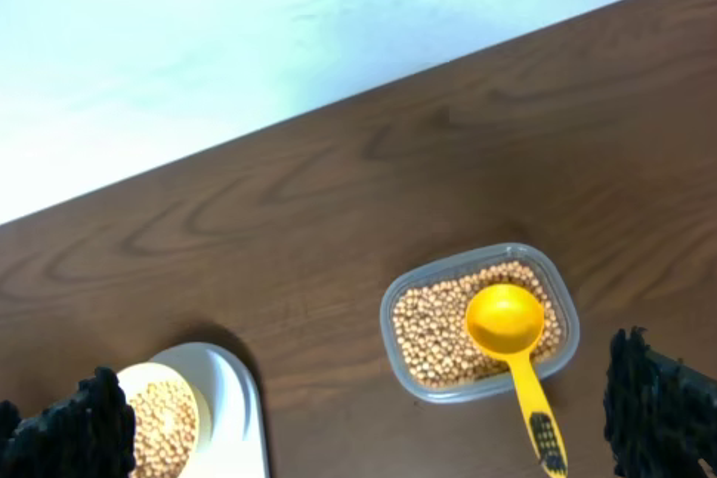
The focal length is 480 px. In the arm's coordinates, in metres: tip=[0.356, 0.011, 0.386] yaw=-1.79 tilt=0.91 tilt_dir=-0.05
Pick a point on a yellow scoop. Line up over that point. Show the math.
Yellow scoop: at (504, 310)
Going straight down, the gripper lands at: (442, 459)
Gap right in the picture ≈ 0.067 m
Gap up in the picture ≈ 0.121 m
Picture right, in the arm's axes = (cos(yaw), sin(yaw)) = (cos(-1.79), sin(-1.79)) = (-0.217, -0.976)
Picture up, in the arm's axes = (-sin(yaw), cos(yaw)) = (0.976, -0.217)
Move = gap right · picture right + gap up · picture up = 0.067 · (-0.217, -0.976) + 0.121 · (0.976, -0.217) = (0.104, -0.092) m
Goal = tip + move = (0.356, 0.011) + (0.104, -0.092) = (0.460, -0.081) m
Length of the move = √(0.104² + (-0.092)²) = 0.139 m
Lined up before moving (within 0.02 m)? 0.139 ≥ 0.02, so no
